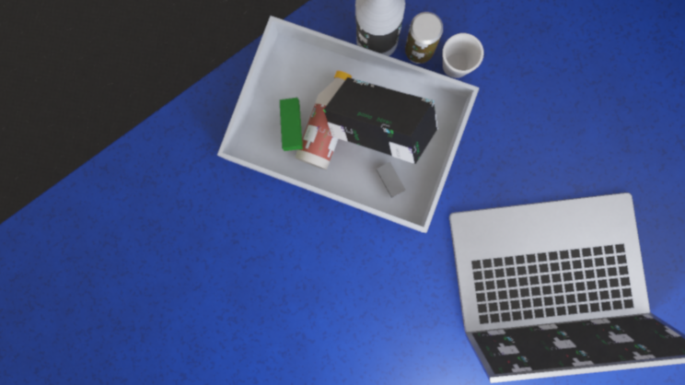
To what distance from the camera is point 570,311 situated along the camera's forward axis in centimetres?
110.8

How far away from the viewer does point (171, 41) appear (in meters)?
2.104

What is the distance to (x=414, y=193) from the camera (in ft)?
3.727

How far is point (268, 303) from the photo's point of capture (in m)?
1.137

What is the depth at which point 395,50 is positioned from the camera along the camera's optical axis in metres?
1.153

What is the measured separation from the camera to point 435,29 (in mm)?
1018

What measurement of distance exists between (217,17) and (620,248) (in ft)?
4.950

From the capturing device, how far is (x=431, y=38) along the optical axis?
40.04 inches

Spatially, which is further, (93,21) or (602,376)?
(93,21)

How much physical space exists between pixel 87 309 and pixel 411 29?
2.514 feet

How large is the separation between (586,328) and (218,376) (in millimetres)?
639

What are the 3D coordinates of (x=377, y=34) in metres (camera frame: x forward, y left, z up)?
(1.001, -0.056, 0.252)

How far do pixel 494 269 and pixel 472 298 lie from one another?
64 mm

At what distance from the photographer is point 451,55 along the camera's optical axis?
114.6 centimetres

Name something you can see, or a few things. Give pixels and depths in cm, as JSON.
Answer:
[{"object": "can", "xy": [423, 37], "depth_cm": 101.8}, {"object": "block", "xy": [390, 180], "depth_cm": 111.2}, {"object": "box", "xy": [382, 119], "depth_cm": 99.6}, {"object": "cup", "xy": [461, 55], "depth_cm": 114.5}]

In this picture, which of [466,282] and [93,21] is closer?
[466,282]

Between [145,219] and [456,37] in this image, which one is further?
[145,219]

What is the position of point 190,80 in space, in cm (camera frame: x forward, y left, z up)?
(209.5, 51.4, 37.8)
